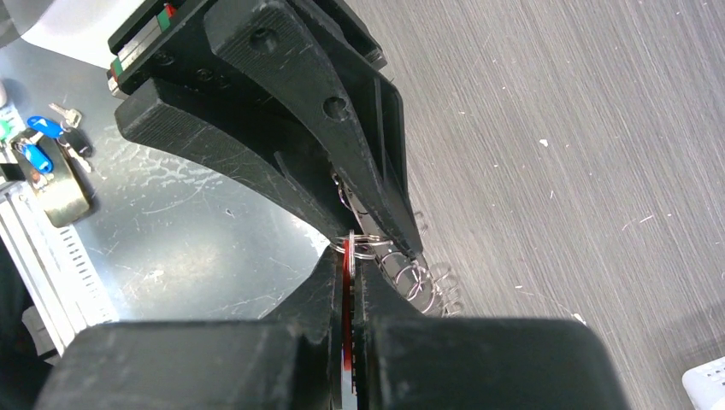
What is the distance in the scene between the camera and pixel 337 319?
0.253ft

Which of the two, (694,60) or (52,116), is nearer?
(694,60)

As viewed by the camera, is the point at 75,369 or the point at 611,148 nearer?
the point at 75,369

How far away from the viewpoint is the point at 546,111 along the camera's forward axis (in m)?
0.447

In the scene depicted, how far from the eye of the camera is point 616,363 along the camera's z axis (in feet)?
1.536

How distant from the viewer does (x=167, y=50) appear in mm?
107

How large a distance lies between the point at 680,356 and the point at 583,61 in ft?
1.257

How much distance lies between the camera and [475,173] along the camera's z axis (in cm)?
46.7

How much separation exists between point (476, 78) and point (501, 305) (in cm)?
29.2

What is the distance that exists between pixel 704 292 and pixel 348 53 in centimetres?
54.8

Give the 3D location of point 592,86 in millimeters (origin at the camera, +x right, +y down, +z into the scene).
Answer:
(279, -147, 436)

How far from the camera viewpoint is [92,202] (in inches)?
21.71

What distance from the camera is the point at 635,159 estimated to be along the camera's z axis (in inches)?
17.23

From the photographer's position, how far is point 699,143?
0.426 metres

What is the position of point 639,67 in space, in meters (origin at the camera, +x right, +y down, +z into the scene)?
(0.328, -0.165, 0.426)

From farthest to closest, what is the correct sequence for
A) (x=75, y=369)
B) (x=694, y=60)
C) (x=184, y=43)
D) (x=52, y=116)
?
(x=52, y=116) → (x=694, y=60) → (x=184, y=43) → (x=75, y=369)

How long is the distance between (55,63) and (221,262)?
0.378 m
